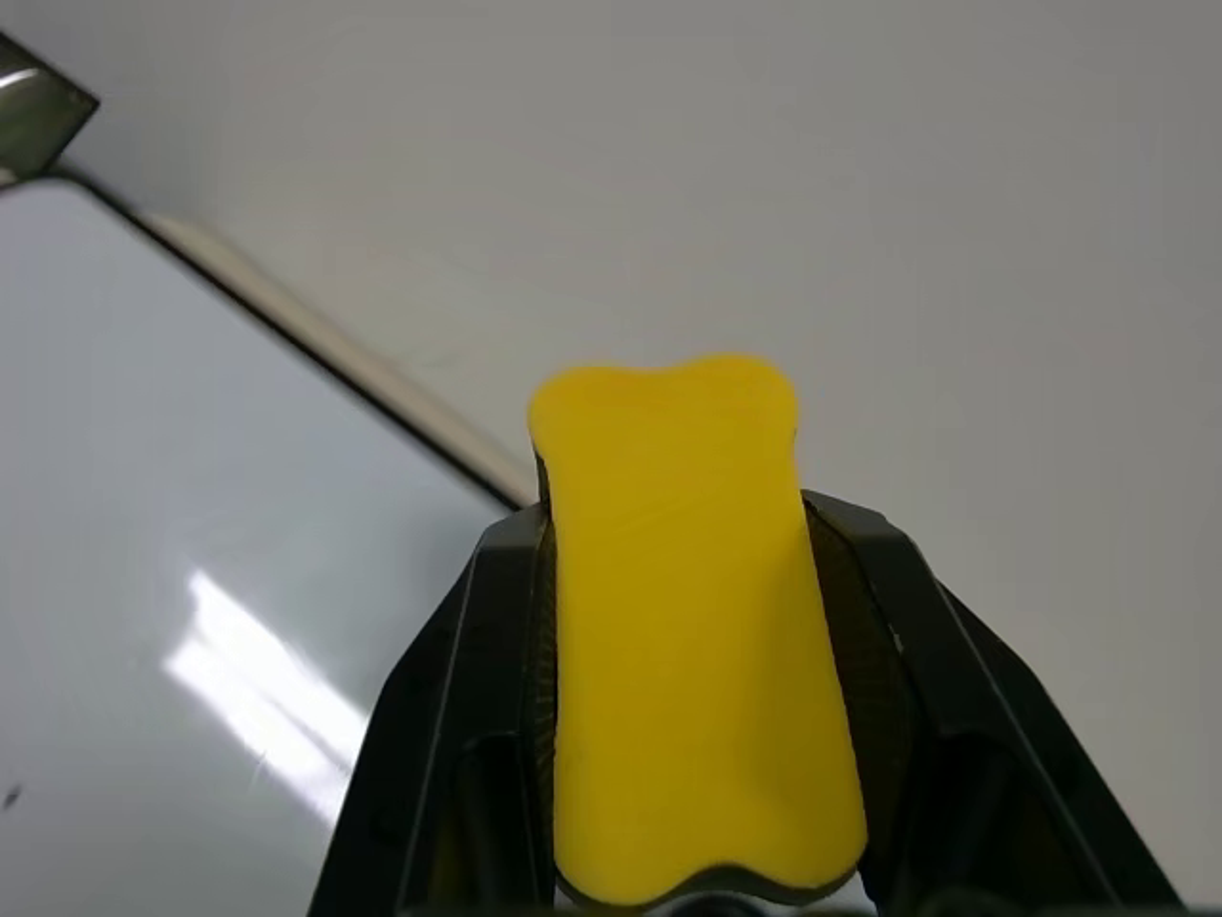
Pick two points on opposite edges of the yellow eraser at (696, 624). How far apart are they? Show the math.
Real size ≈ 6.0 cm
Endpoints: (681, 366), (711, 868)
Apparent size = √((711 − 681)² + (868 − 366)²) = 503 px
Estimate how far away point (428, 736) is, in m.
0.061
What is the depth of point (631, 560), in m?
0.087
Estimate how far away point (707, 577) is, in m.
0.086
